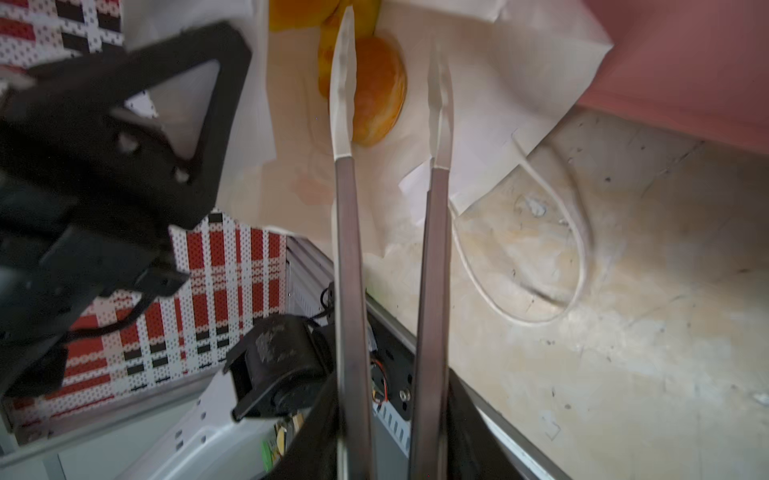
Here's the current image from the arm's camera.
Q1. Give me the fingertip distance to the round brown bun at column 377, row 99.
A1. 0.224 meters

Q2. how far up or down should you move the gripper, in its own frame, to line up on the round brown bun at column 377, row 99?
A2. up 0.081 meters

